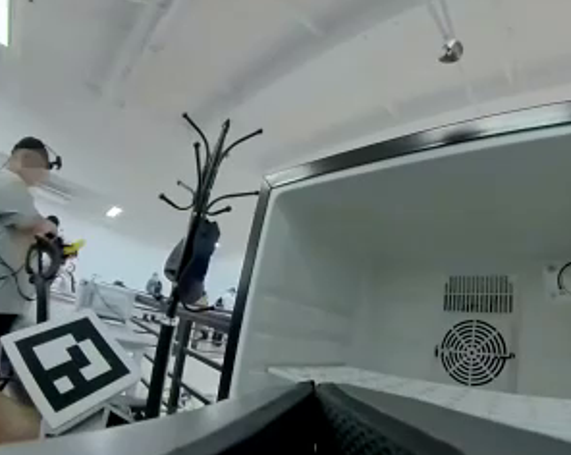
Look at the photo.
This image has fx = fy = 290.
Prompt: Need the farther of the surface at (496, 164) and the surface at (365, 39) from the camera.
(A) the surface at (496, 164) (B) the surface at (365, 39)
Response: B

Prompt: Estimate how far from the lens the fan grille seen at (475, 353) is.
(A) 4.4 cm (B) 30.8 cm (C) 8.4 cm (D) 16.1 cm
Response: B

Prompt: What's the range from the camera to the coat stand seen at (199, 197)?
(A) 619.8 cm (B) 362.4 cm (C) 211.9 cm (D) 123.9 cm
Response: D

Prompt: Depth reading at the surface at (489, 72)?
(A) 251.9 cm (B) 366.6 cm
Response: A

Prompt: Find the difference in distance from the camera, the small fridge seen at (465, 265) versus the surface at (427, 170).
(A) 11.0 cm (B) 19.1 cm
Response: A

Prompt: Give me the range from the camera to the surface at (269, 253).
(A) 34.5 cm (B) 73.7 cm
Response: A

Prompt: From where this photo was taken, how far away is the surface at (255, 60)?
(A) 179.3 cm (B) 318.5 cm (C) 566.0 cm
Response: B

